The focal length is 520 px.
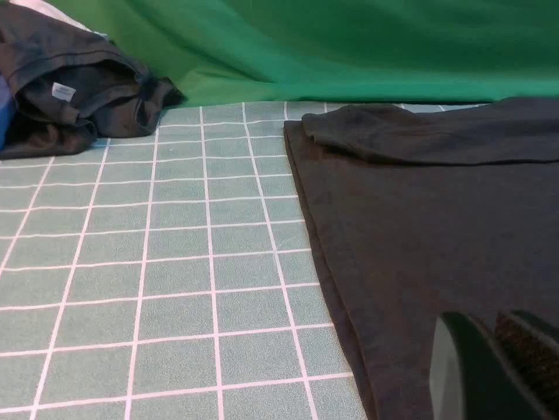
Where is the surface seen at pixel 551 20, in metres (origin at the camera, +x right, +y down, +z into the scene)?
(0.334, -0.232, 0.650)

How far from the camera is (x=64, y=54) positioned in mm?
540

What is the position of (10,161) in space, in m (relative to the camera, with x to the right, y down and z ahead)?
(-0.257, -0.046, 0.508)

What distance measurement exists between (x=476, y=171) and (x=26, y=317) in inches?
15.92

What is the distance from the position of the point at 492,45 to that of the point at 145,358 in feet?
1.88

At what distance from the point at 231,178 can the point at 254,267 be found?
0.13 meters

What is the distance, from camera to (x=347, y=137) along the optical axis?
0.54 metres

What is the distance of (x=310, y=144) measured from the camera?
0.54 metres

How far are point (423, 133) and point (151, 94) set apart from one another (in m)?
0.31

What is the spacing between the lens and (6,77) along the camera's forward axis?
0.50 meters

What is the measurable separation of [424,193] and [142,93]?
32.8 cm

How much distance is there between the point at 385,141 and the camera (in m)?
0.54

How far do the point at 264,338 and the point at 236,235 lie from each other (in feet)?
0.36

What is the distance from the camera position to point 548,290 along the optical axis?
0.36 m

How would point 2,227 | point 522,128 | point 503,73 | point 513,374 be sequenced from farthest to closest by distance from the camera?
point 503,73 > point 522,128 > point 2,227 > point 513,374

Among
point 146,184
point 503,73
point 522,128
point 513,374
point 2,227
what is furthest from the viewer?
point 503,73

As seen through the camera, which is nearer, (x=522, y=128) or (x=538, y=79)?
(x=522, y=128)

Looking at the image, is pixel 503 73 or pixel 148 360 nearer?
pixel 148 360

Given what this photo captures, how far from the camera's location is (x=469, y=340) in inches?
3.85

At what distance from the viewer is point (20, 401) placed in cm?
28.2

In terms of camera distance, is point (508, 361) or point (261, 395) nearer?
point (508, 361)

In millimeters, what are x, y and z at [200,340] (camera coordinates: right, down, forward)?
(-48, 80, 319)

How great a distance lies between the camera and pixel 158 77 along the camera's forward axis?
0.64 m
